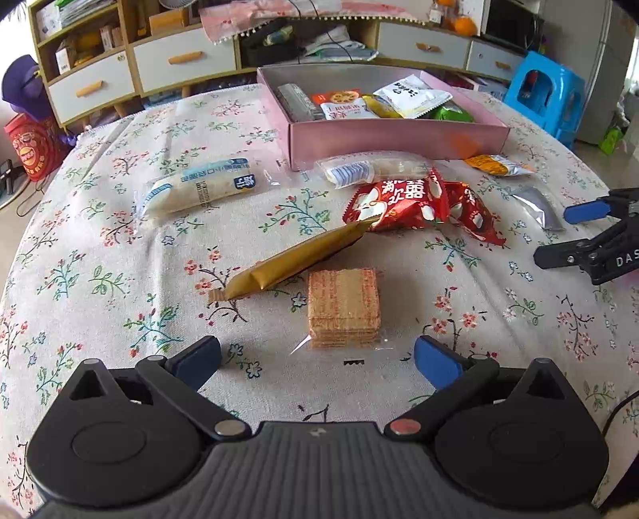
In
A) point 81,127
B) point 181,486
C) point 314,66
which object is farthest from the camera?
point 81,127

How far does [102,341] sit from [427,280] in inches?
8.02

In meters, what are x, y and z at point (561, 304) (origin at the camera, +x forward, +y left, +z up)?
(0.164, -0.182, -0.024)

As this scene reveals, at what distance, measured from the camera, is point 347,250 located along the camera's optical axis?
0.186m

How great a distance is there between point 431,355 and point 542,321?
10.9cm

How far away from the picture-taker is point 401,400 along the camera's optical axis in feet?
0.428

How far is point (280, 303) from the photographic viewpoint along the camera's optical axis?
6.44 inches

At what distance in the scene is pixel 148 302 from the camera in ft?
0.527

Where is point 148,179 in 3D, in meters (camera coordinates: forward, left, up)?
(0.234, 0.156, 0.086)

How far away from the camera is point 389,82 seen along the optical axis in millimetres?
364

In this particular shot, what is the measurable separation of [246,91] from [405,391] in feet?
1.378

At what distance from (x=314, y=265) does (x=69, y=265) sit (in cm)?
19.5

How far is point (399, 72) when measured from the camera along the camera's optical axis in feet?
1.161

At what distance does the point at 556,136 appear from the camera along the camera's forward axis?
92.6 centimetres

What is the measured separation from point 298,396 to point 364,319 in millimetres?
49

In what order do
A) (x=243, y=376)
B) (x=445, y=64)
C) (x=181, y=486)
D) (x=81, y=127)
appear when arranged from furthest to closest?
(x=445, y=64)
(x=81, y=127)
(x=243, y=376)
(x=181, y=486)

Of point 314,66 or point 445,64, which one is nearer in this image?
point 314,66

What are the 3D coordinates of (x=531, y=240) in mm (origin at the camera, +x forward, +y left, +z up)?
(204, -182, 26)

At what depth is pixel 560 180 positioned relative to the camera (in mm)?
276

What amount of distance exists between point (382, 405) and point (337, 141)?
193 millimetres

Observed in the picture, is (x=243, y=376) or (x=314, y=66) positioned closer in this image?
(x=243, y=376)

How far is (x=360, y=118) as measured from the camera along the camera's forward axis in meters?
0.234

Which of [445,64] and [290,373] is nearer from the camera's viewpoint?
[290,373]
